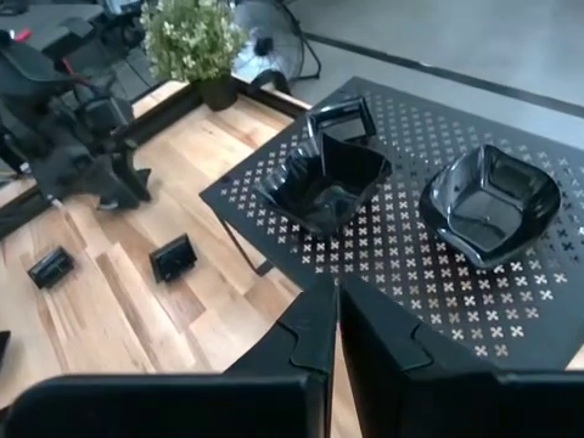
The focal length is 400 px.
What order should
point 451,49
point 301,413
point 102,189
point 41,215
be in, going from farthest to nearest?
point 451,49 → point 41,215 → point 102,189 → point 301,413

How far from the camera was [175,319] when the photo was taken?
50.4 centimetres

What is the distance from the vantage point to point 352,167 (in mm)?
331

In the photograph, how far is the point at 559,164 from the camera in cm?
29.7

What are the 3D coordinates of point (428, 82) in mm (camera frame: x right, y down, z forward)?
(735, -735, 2091)

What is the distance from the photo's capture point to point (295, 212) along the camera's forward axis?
1.114 feet

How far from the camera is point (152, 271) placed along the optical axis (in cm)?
56.6

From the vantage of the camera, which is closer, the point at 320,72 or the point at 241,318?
the point at 241,318

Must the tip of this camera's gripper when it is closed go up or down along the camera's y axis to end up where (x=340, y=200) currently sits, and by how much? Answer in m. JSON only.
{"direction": "up", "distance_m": 0.035}

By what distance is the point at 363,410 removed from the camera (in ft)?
0.26

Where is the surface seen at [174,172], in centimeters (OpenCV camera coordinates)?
(-21.1, -8.5, 71.9)

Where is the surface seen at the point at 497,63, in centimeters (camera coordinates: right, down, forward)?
(107.4, -81.3, 202.2)

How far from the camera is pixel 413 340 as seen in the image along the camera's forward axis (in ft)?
0.22

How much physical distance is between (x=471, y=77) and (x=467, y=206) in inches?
80.55

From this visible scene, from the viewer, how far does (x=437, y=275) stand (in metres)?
0.27

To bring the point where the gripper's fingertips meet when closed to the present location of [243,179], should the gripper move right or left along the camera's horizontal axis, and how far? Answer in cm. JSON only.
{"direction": "left", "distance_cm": 6.2}

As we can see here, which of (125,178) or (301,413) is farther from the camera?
(125,178)

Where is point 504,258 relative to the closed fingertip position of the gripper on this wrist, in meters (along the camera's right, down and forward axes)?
(0.114, 0.005, 0.125)

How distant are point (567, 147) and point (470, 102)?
5.824 feet

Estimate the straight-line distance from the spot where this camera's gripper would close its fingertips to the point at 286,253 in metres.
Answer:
0.21

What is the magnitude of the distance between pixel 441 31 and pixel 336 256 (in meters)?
2.57

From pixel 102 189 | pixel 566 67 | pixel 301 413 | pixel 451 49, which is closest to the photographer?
pixel 301 413

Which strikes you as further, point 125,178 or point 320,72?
point 320,72

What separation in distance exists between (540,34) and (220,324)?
241.5cm

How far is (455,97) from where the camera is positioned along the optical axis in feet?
6.36

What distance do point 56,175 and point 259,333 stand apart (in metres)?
0.31

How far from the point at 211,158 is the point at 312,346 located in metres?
0.68
